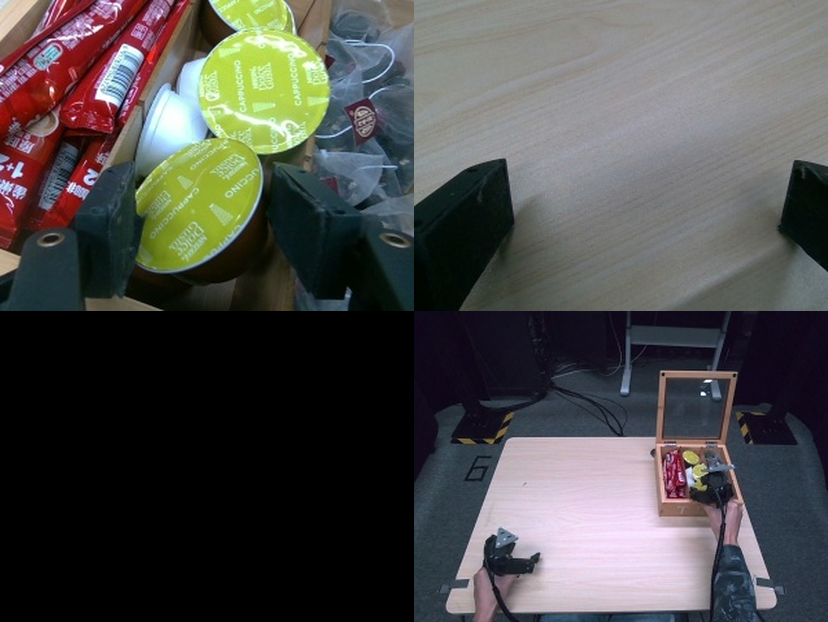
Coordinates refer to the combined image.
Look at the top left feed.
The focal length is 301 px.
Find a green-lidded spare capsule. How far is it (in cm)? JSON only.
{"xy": [262, 90], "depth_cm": 12.4}
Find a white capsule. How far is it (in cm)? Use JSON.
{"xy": [167, 127], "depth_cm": 14.1}
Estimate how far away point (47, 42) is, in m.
0.12
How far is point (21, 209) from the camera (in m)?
0.12
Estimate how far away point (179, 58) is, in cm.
16.2
